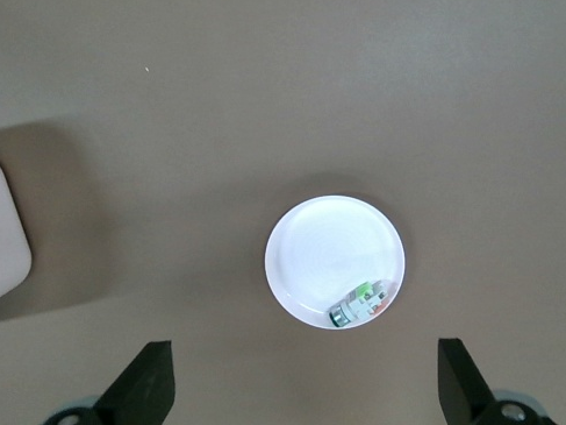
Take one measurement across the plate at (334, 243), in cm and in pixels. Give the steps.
True size ~ 18.4 cm
Edge pixels: (265, 262), (403, 262)
Size in pixels = 403 - 265 = 138 px
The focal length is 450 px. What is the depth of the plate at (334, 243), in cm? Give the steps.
Distance from the camera = focal length * true size / size in pixels = 450 * 18.4 / 138 = 60.0 cm
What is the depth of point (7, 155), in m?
0.60
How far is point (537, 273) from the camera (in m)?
0.61
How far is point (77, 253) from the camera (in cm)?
62.3
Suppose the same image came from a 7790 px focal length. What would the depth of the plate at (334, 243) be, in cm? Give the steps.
Distance from the camera = focal length * true size / size in pixels = 7790 * 18.4 / 138 = 1038.7 cm
